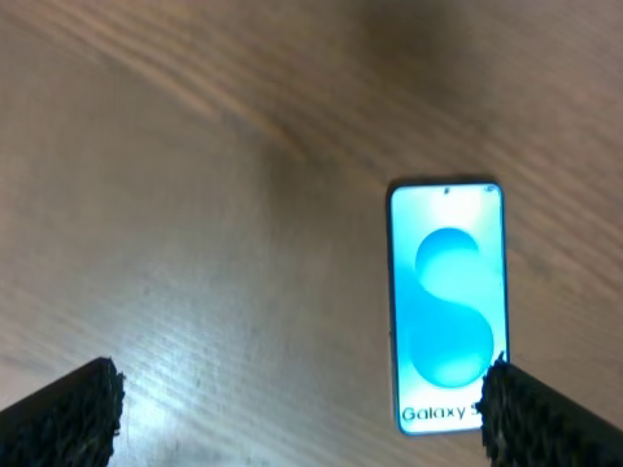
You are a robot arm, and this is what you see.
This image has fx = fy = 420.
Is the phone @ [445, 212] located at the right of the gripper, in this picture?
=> Yes.
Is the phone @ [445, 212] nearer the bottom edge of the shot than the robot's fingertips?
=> No.
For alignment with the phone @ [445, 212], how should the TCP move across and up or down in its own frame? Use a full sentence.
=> To center the phone @ [445, 212] on the tool axis, the gripper moves 88 mm to the right and 31 mm down.
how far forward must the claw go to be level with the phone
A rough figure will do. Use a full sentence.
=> The phone lies ahead of the gripper tips, along the gripper axis, by 172 mm.
